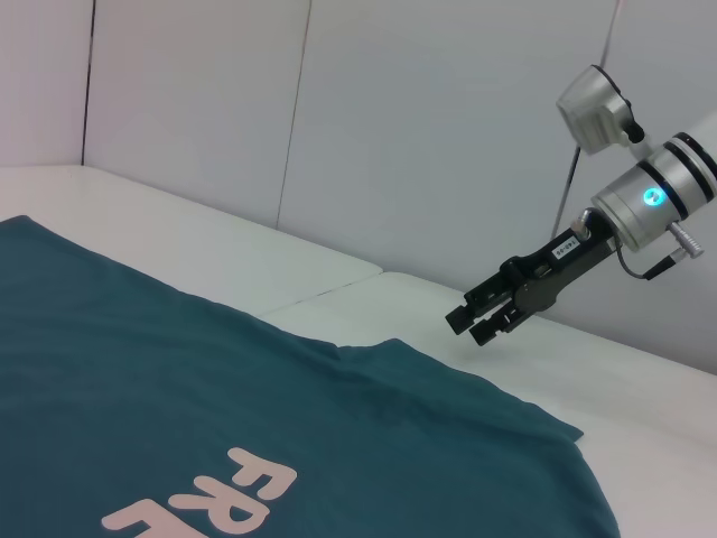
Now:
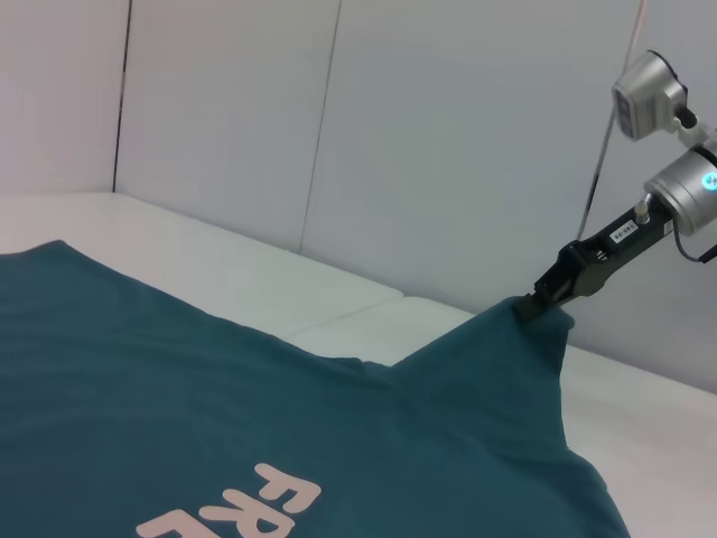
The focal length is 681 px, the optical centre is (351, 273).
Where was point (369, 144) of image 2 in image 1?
[346, 115]
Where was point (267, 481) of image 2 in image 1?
[240, 466]
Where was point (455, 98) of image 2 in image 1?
[434, 68]
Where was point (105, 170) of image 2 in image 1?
[73, 142]
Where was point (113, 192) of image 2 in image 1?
[82, 165]
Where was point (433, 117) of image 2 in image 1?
[411, 88]
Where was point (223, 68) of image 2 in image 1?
[194, 36]
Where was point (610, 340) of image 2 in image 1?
[588, 315]
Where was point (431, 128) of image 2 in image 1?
[410, 99]
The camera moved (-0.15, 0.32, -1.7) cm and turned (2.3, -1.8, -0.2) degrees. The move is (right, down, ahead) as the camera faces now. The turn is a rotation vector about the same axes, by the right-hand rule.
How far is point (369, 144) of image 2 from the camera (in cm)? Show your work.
Same point in image 1: (346, 115)
Lens distortion: small
Without the rotation = (346, 115) rotated by (-2.3, 1.8, 0.2) degrees = (368, 144)
Disparity in x = 368 - 369 = -1 px, too small to triangulate
Depth: about 95.8 cm
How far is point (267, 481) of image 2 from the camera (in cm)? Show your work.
Same point in image 1: (240, 466)
Lens distortion: small
Without the rotation = (240, 466) rotated by (-2.3, 1.8, 0.2) degrees = (260, 495)
Disparity in y = 495 - 481 = 14 px
Pixels from centre = 495 - 273 = 222 px
Depth = (focal length * move down - pixels from centre * move ahead) / disparity = (681 * 0.32 - 222 * (-1.7)) / 14 = (217.92 - (-377.4)) / 14 = 595.32 / 14 = 42.5 cm
